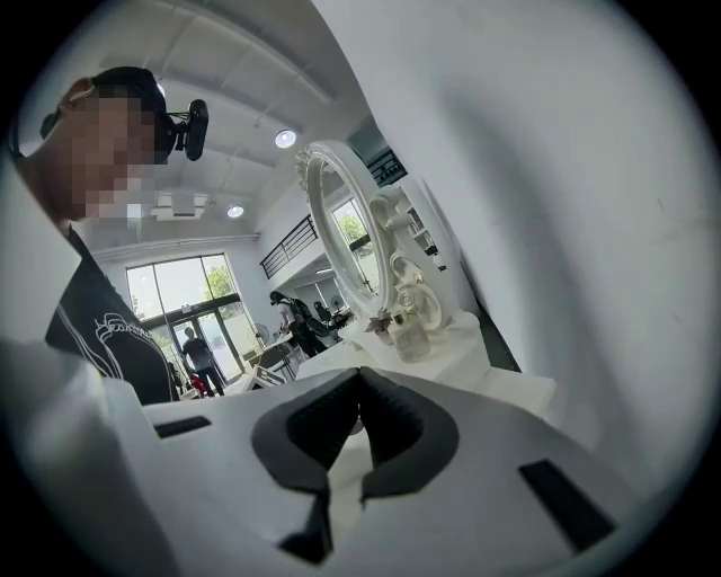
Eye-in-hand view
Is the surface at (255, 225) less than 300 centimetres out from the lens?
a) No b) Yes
a
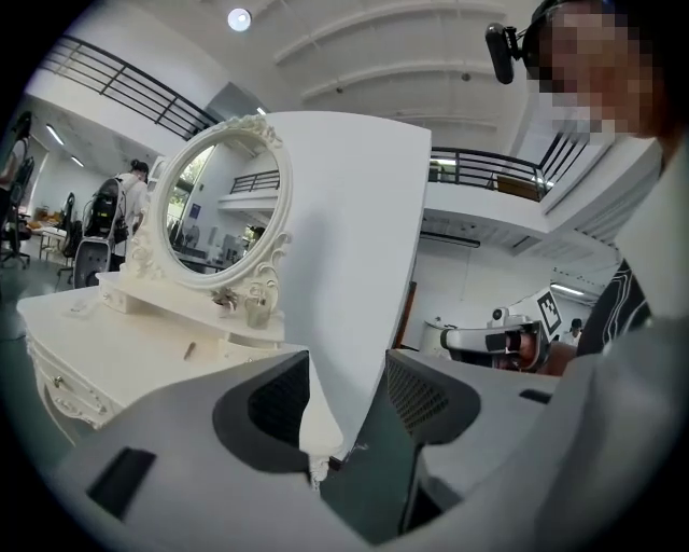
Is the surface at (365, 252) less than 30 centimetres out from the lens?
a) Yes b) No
b
